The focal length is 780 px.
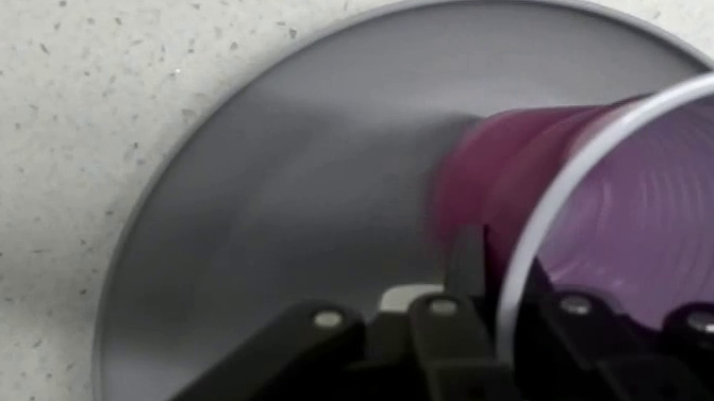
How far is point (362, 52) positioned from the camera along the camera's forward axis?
0.255 metres

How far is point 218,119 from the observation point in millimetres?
252

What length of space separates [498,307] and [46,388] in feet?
0.658

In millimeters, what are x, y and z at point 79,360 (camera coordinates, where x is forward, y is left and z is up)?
(276, 99, -57)

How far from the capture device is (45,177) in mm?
261

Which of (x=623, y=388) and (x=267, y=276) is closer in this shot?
(x=623, y=388)

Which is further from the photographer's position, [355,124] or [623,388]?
[355,124]

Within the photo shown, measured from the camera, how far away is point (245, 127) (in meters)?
0.256

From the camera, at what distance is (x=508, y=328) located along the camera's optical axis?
0.138 meters

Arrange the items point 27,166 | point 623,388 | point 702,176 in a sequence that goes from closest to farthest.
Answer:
point 623,388 < point 702,176 < point 27,166

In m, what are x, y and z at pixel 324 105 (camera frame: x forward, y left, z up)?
(0.259, 0.011, 0.032)

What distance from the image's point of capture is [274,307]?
275mm

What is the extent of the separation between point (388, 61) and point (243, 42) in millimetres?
49

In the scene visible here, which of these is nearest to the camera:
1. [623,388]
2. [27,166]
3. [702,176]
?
[623,388]

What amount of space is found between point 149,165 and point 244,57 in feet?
0.161

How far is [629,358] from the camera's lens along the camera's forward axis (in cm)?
10.6

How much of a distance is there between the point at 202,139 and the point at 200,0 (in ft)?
0.151

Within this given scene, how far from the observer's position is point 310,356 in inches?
4.44

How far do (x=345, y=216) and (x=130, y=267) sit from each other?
0.075 metres

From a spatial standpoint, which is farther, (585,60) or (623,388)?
(585,60)

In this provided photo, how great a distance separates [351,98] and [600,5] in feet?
0.299

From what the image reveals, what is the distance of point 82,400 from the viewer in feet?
0.916

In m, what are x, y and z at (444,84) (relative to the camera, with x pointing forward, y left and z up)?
(0.264, -0.029, 0.039)
